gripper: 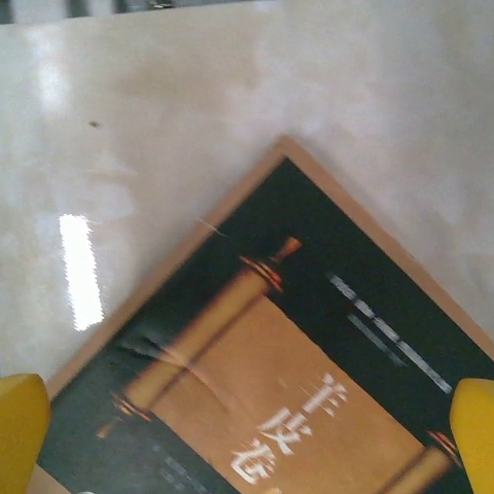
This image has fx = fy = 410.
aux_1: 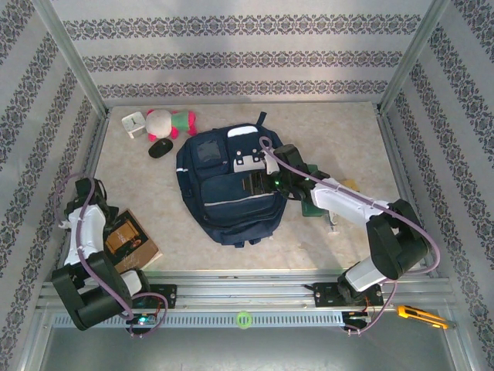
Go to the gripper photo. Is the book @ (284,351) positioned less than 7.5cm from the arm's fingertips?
yes
